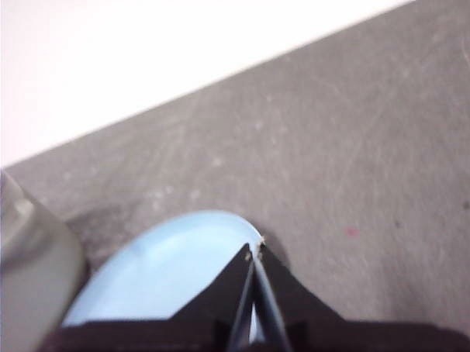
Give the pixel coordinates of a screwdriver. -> no screwdriver in view
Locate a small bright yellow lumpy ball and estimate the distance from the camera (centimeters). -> small bright yellow lumpy ball not visible
